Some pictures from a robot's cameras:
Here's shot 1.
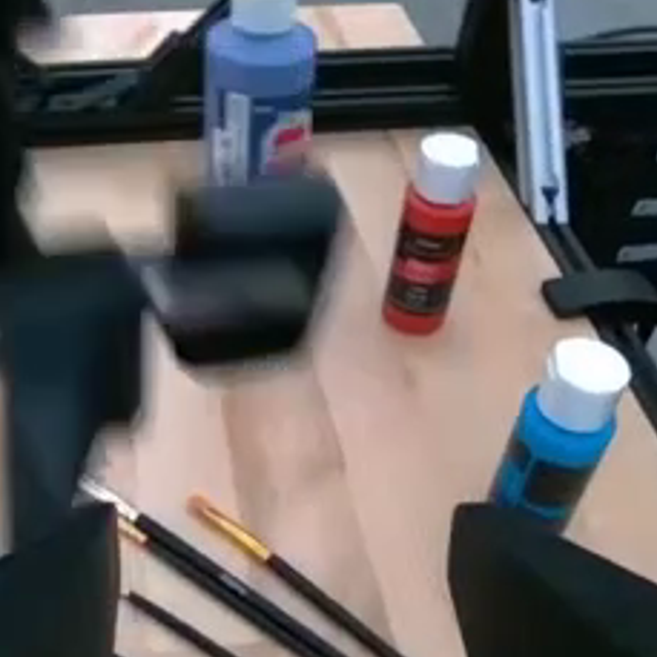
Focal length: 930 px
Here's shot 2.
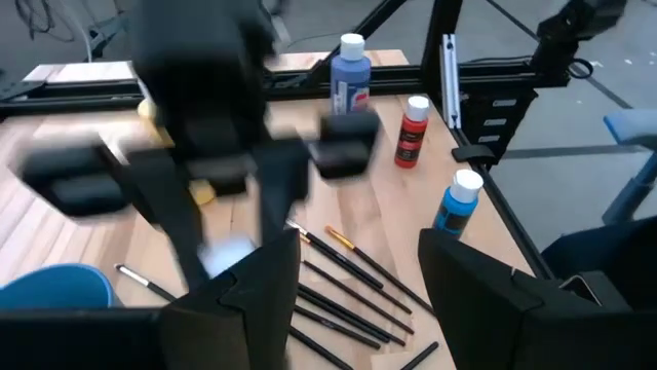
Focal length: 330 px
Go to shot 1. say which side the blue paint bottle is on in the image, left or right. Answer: Right
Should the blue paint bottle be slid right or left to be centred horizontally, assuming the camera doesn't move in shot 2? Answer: Left
